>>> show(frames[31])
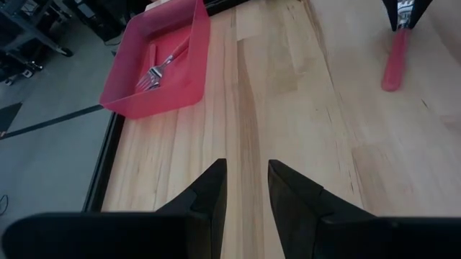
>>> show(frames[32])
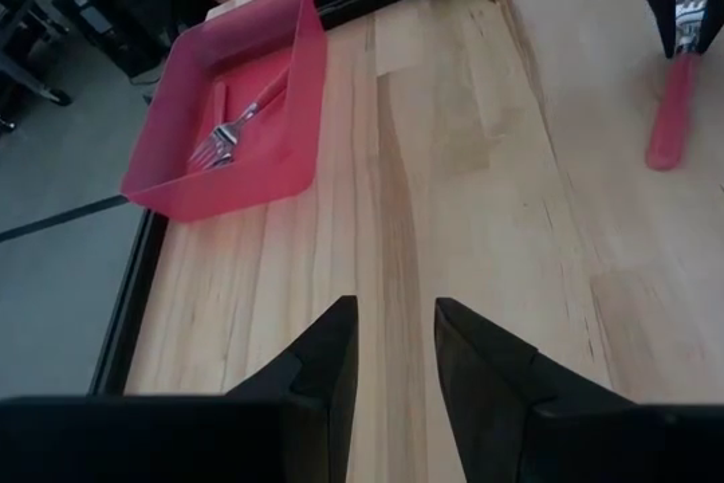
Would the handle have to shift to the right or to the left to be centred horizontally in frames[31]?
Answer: left
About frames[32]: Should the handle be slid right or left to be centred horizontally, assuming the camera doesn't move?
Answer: left
